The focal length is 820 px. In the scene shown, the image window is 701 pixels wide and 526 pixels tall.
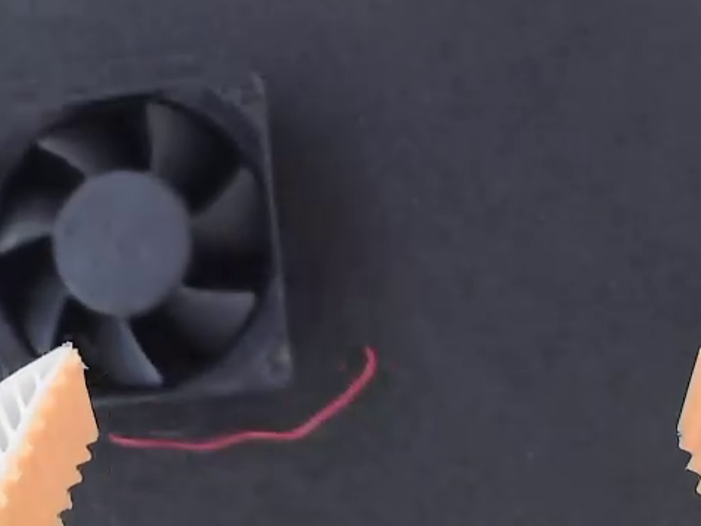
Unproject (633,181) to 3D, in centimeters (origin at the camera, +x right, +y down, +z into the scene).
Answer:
(9.9, -2.8, 27.0)

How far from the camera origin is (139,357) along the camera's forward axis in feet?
0.751

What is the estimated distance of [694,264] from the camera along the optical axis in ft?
0.883

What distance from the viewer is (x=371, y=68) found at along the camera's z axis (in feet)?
0.881

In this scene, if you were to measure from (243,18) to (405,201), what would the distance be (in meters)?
0.085

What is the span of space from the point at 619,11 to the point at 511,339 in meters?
0.128

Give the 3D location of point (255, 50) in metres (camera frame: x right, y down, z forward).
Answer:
(-0.033, -0.072, 0.267)

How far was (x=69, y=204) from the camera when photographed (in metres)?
0.230

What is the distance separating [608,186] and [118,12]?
0.183 metres

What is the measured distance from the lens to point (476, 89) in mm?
270

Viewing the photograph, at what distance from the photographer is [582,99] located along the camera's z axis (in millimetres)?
271

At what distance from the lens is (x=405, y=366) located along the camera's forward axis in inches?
10.24

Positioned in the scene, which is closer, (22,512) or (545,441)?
(22,512)

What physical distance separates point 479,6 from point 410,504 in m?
0.173

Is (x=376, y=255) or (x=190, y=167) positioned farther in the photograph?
(x=376, y=255)

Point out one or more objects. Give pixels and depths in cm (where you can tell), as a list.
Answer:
- fan (133, 243): 22.9 cm
- thin red wire (245, 436)

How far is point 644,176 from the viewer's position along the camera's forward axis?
270 mm
